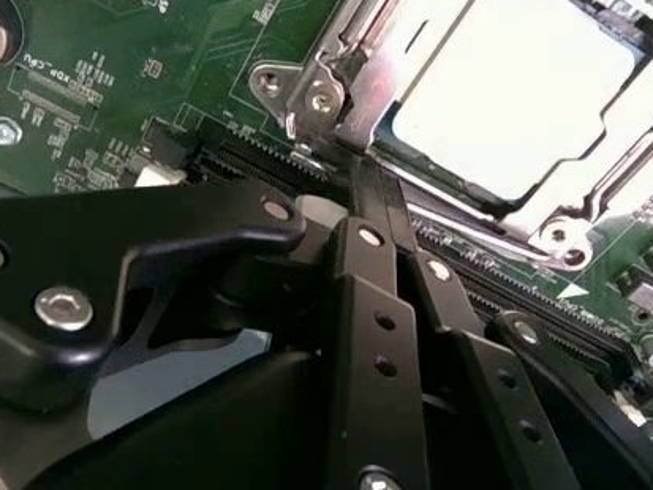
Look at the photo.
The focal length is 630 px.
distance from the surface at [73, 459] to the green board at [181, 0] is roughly 11 cm
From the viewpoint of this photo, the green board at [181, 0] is 14 cm away.
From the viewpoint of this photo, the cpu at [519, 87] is 14 cm away.
